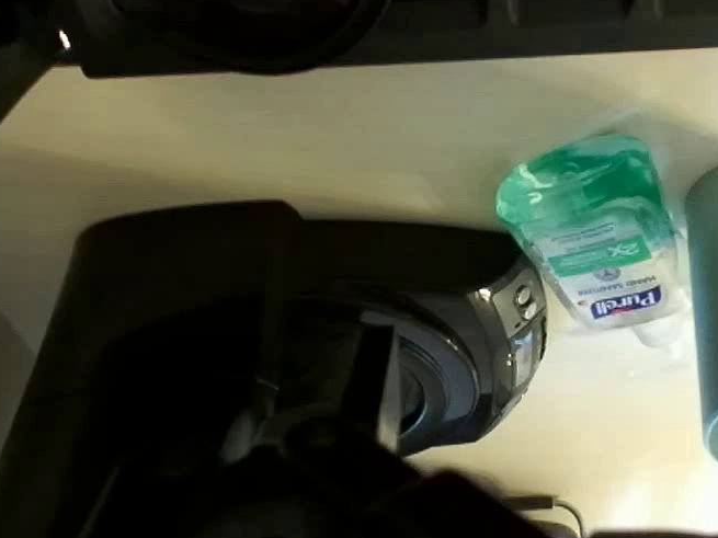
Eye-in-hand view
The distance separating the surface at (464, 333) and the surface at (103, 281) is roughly 18 cm.
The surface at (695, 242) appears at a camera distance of 36 cm.
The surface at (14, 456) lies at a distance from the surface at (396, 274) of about 18 cm.
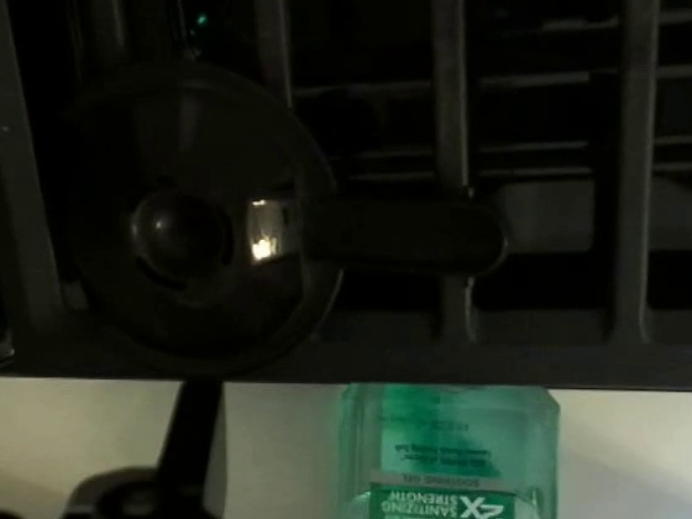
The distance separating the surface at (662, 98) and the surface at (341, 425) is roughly 15 cm.
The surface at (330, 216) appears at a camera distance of 27 cm.
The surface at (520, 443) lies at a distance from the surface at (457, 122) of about 10 cm.
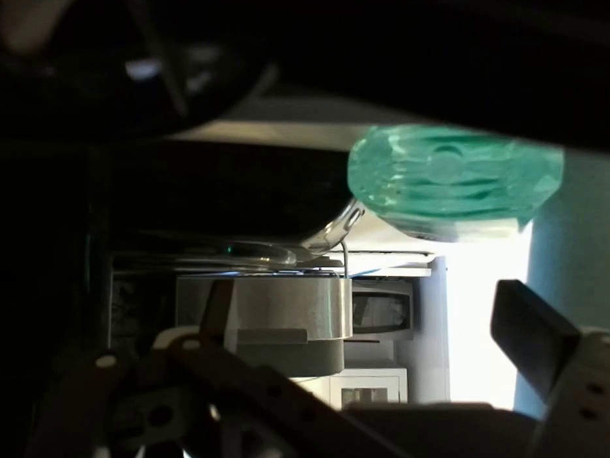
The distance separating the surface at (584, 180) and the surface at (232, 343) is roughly 16 cm.
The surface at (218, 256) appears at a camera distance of 23 cm.
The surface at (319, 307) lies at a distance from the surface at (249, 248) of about 29 cm.
